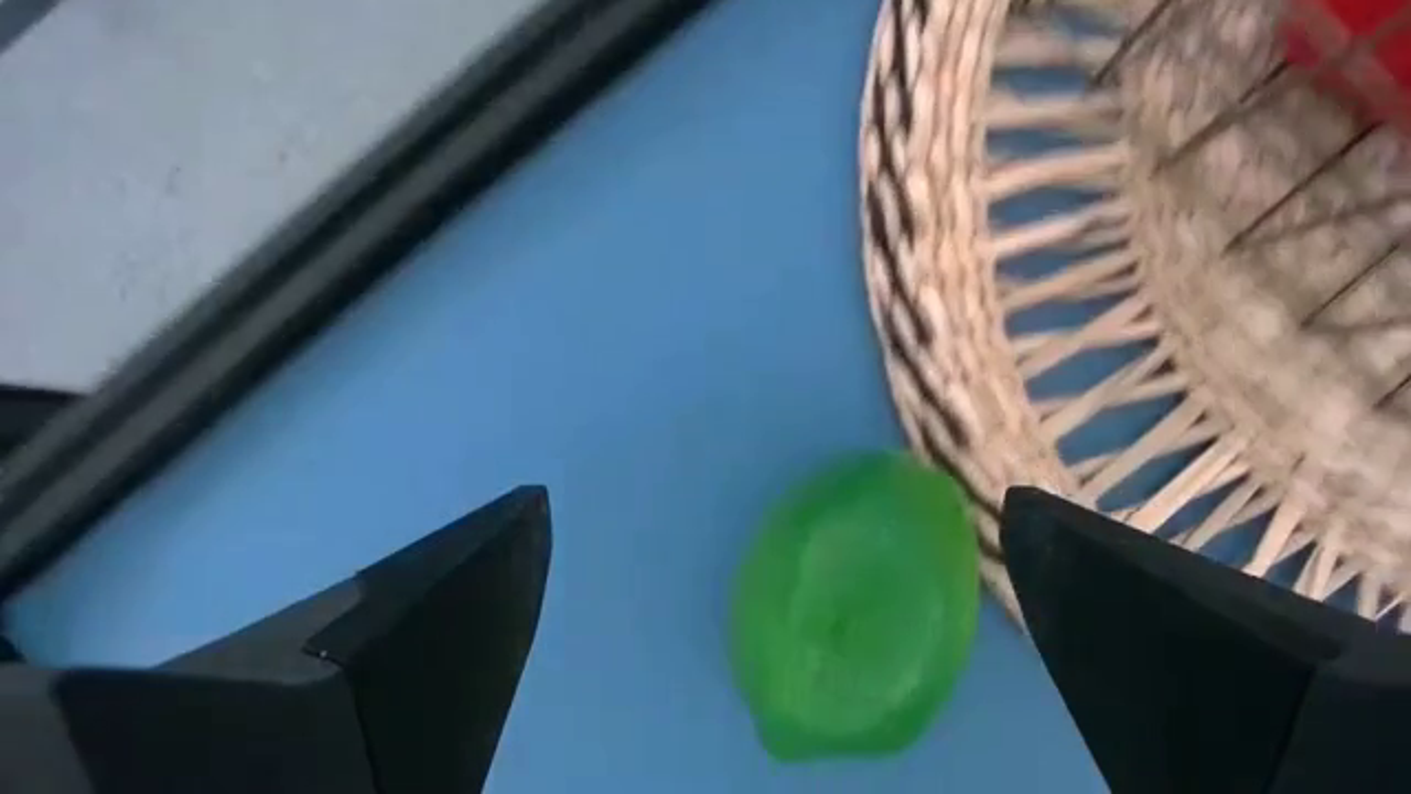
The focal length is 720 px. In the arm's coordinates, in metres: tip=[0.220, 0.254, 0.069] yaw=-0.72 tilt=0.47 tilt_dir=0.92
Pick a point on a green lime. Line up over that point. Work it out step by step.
Green lime: pixel (856, 601)
Spot straight below the gripper: (765, 516)
Error right in the image ≈ 0.018 m
Error up in the image ≈ -0.017 m
Image right, in the arm's axes = (cos(yaw), sin(yaw)) = (cos(-0.72), sin(-0.72)) = (0.752, -0.659)
Image up, in the arm's axes = (-sin(yaw), cos(yaw)) = (0.659, 0.752)
Move = error right × image right + error up × image up = 0.018 × (0.752, -0.659) + (-0.017) × (0.659, 0.752) = (0.002, -0.025) m
Target = tip + move = (0.220, 0.254) + (0.002, -0.025) = (0.222, 0.229) m
Distance to move = √(0.002² + (-0.025)²) = 0.025 m
Already lined up (within 0.02 m)? 0.025 ≥ 0.02, so no
